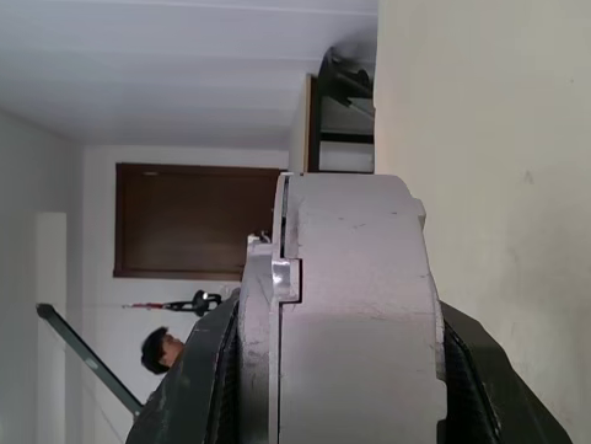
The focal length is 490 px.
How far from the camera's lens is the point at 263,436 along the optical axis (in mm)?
71

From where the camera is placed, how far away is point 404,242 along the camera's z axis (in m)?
0.08

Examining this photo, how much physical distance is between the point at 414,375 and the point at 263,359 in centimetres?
2.2

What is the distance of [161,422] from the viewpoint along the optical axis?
61mm

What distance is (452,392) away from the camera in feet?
0.24

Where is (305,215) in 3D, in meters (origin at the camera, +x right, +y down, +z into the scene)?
(0.002, -0.001, 0.082)

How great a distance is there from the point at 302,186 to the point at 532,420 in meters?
0.05

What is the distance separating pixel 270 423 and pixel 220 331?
0.02 metres

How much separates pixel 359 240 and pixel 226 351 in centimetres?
2.7

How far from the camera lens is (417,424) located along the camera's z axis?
6.5 centimetres

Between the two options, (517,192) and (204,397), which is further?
(517,192)

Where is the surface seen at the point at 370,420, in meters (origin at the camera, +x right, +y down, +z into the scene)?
(0.010, 0.027, 0.066)

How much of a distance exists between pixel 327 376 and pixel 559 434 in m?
0.03

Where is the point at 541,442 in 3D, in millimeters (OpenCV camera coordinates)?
(31, 28, 62)

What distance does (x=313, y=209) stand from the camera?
3.29 inches

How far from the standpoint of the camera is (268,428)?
0.07 meters

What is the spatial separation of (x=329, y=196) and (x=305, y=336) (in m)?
0.03

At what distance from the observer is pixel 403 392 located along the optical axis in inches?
2.61

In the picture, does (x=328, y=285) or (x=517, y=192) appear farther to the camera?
(x=517, y=192)

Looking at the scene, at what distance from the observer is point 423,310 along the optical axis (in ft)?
0.23
